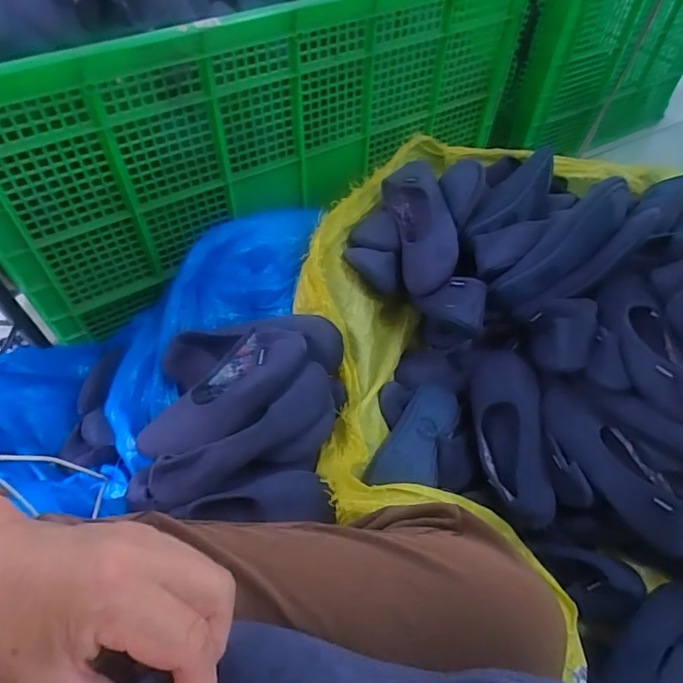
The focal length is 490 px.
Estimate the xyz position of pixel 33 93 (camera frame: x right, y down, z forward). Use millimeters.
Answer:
(-372, -299, 596)

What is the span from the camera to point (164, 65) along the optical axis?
0.66 metres

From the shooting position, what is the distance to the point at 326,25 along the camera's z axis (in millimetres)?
732

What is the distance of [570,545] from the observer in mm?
699

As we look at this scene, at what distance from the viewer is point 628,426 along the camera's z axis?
664 mm

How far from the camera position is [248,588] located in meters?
0.27

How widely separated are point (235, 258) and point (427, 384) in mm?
383

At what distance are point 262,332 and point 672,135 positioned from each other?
5.187 ft

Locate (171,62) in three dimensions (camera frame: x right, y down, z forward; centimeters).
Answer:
(-22.9, -37.6, 66.6)

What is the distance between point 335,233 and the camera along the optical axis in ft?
2.61

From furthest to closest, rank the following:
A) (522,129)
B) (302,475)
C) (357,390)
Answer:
(522,129), (357,390), (302,475)

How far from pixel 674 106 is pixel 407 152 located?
119.6 cm

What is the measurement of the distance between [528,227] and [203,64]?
535 mm

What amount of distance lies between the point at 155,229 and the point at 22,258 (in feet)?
0.66

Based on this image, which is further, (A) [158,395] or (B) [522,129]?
(B) [522,129]

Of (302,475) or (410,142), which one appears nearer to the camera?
(302,475)

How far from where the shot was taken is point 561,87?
121.9 cm

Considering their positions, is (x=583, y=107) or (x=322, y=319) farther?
(x=583, y=107)

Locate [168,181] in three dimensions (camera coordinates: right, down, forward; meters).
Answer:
(-0.277, -0.256, 0.789)

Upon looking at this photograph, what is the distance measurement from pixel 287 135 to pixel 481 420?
571 millimetres

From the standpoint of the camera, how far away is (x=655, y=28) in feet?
3.95

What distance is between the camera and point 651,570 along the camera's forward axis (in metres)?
0.72

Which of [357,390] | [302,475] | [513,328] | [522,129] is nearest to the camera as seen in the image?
[302,475]
